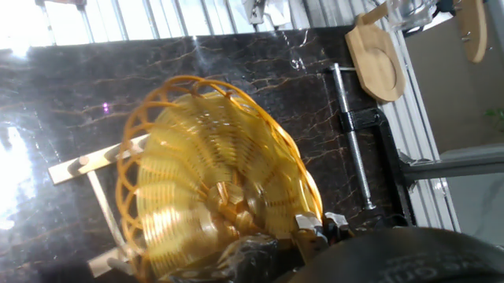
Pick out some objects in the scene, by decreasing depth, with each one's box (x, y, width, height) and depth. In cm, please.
- wooden board: [346, 15, 60, 86], 75.8 cm
- wooden board: [454, 0, 33, 63], 55.7 cm

